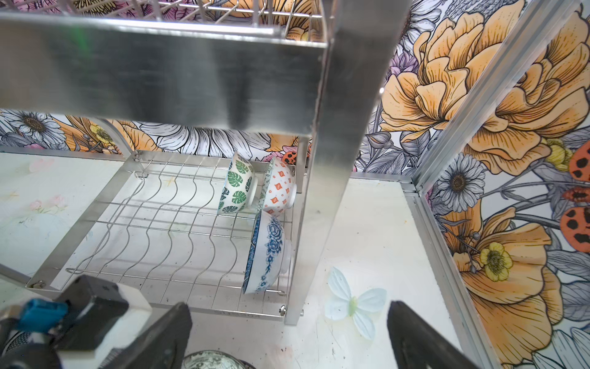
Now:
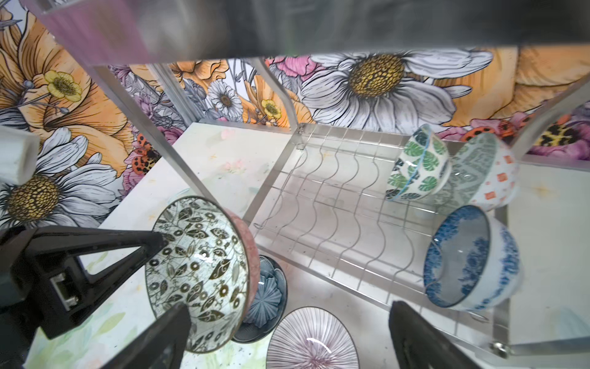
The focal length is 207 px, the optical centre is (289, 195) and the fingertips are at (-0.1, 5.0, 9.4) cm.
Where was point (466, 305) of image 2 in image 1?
[253, 286]
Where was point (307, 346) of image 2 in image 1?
out of view
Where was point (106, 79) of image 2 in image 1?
out of view
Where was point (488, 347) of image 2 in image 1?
[279, 313]
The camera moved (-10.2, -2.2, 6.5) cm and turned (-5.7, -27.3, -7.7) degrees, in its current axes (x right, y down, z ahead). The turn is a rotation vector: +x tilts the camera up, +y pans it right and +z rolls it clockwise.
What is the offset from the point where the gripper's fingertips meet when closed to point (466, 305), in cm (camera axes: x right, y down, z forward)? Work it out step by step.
Same point in image 1: (253, 286)
Lens distortion: small
Without the rotation = (253, 286) rotated by (5.7, 27.3, 7.7) degrees = (343, 265)
Disparity in x = 343 - 466 = -123 px
Pixels from centre = 343 - 289 = 54 px
Depth = (focal length * move right - pixels from centre * move ahead) / disparity = (207 * (-10.2) - 54 * 6.5) / (-123) = (-2111.4 - 351) / (-123) = -2462.4 / (-123) = 20.0 cm
Right of the camera ~ 17.2 cm
Down from the camera ~ 10.0 cm
From the fingertips = (right, down, depth) - fingertips = (17.2, 10.0, 20.0) - (-0.1, 5.0, 9.4) = (17.3, 5.0, 10.6) cm
Between the fingers? no
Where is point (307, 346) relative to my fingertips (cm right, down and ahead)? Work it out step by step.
Same point in image 1: out of view, so can't triangulate
Depth by eye ~ 29.2 cm
Right of the camera ~ 2.7 cm
Down from the camera ~ 19.9 cm
From the fingertips = (right, down, depth) - fingertips = (2.7, 19.9, 29.2) - (-0.1, 5.0, 9.4) = (2.8, 14.9, 19.8) cm
Between the fingers? no
